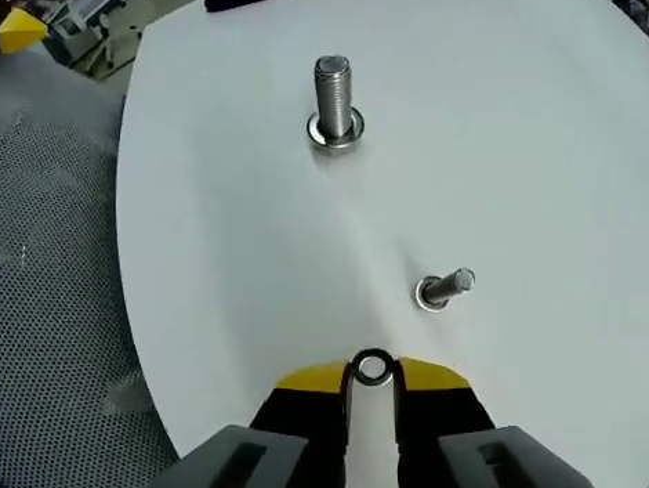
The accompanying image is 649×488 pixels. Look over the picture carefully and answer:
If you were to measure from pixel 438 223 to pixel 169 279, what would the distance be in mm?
178

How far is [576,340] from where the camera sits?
0.13m

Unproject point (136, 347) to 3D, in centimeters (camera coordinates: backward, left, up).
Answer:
(-18.1, 14.8, -8.0)

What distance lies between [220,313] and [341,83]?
0.15 meters

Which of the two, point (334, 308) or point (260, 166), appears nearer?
point (334, 308)

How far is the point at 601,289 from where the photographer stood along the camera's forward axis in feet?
0.46

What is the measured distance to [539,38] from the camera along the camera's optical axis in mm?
215

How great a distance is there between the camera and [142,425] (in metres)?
0.16

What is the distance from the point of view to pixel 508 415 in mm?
129

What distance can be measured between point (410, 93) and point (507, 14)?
0.24 meters

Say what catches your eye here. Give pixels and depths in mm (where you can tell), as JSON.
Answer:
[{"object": "white table", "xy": [564, 151], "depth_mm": 171}, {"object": "small steel washer", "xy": [372, 369], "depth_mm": 126}, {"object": "thin threaded stud", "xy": [443, 289], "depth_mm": 119}, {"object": "perforated grey chair seat", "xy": [25, 317]}, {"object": "thicker bolt", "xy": [334, 104], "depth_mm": 148}]

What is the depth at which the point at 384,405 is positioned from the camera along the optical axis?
0.468 feet

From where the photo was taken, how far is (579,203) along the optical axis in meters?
0.16

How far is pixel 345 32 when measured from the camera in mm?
228

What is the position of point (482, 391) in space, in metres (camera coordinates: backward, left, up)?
(-0.137, -0.089, -0.088)

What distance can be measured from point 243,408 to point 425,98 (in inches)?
9.78

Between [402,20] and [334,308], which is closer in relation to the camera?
[334,308]

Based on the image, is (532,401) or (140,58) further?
(140,58)
